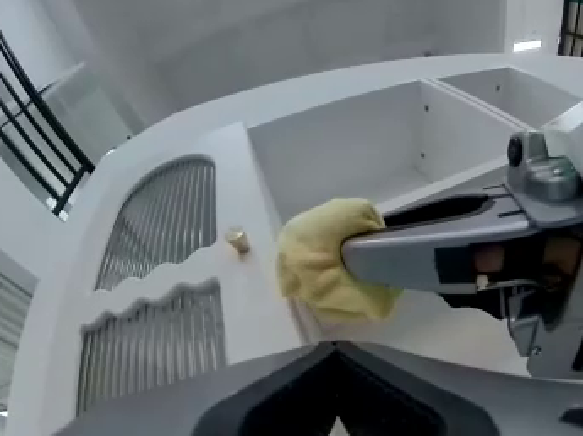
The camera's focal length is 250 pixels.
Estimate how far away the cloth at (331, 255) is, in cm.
16.3
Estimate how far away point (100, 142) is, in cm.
241.2
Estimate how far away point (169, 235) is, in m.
0.283
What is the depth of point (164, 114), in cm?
287.5
